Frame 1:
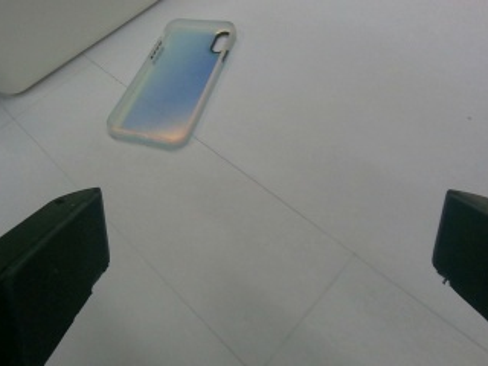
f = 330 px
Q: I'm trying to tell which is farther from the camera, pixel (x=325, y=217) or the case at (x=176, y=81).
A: the case at (x=176, y=81)
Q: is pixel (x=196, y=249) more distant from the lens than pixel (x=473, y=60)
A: no
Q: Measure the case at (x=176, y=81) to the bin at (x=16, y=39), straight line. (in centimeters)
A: around 14.2 cm
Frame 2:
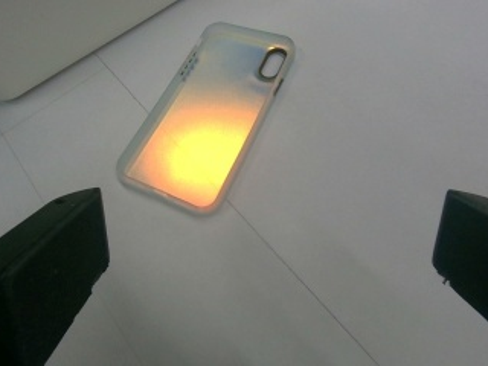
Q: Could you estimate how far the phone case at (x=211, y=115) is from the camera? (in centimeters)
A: around 23.4 cm
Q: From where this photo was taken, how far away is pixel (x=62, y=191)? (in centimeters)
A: around 21.8 cm
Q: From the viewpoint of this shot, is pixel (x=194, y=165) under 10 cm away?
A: no
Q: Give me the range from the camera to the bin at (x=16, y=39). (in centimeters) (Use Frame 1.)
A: around 28.3 cm
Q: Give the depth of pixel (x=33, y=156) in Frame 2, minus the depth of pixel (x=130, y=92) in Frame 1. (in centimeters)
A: -7.0 cm
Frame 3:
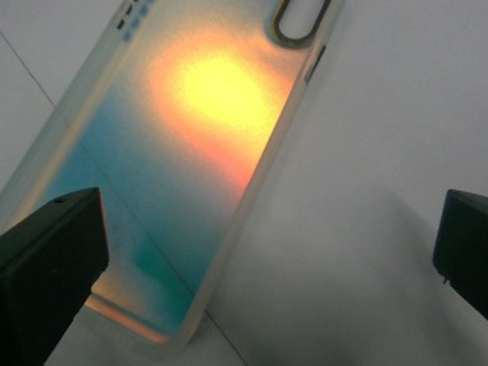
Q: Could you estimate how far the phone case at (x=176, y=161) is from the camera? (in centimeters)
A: around 11.3 cm
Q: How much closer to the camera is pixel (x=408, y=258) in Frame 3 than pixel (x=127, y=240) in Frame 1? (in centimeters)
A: 12.9 cm
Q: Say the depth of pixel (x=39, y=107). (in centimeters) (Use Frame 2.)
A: around 25.0 cm
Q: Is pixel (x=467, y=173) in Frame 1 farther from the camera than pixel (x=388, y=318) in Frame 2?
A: yes
